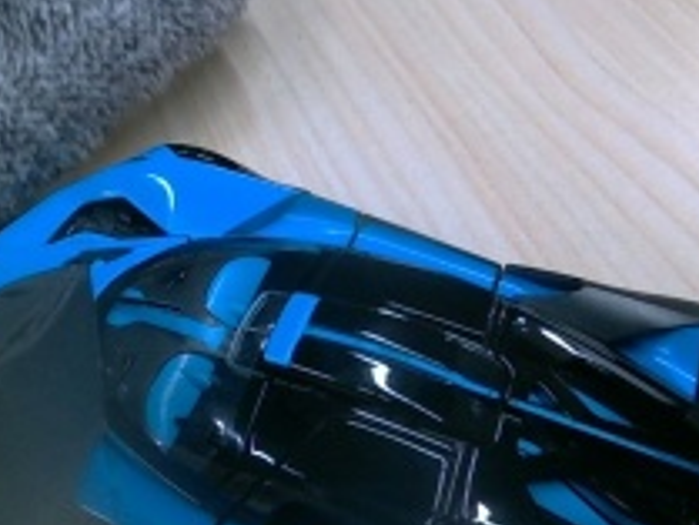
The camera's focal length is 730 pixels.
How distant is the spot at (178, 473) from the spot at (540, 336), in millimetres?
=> Roughly 49 millimetres
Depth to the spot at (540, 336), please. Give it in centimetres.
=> Roughly 9.7 centimetres
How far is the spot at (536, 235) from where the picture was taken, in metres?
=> Roughly 0.150 metres
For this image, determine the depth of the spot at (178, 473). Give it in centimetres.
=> Roughly 8.8 centimetres
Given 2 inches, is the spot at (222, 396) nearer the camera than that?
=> No
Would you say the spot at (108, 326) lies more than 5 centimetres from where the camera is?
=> Yes
